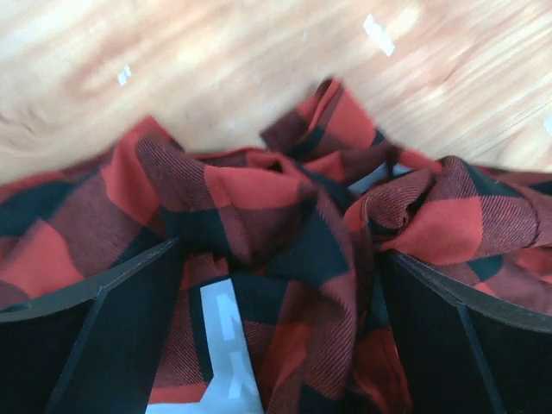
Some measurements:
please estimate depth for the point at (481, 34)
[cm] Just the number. 22.0
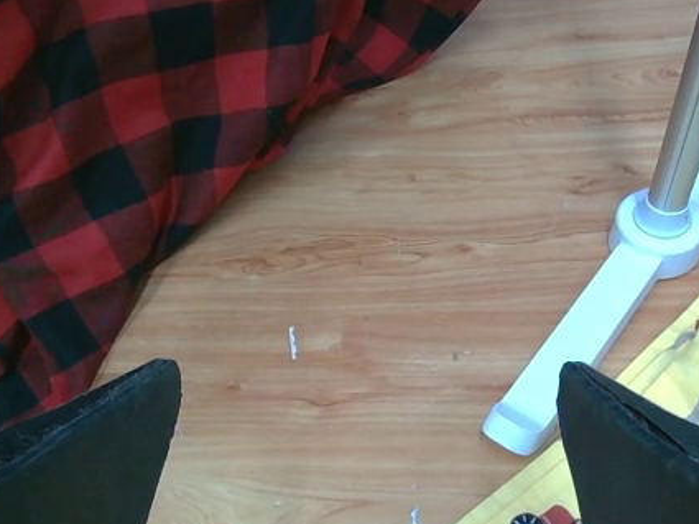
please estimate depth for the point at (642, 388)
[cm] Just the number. 35.0
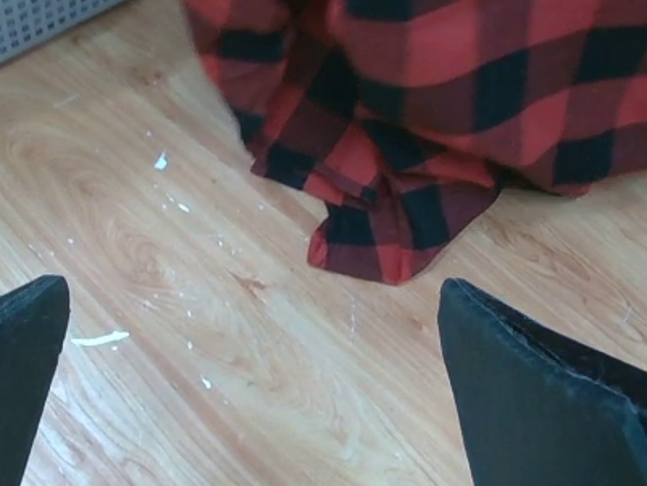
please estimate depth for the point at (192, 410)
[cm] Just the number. 37.0
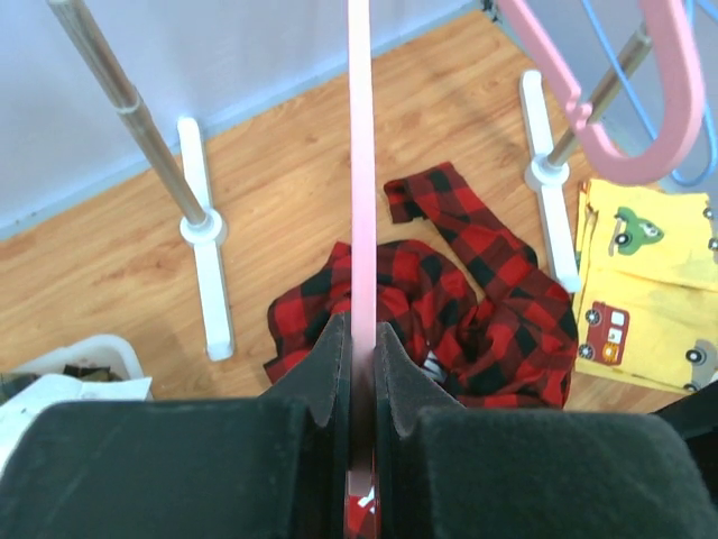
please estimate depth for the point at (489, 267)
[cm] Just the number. 57.9
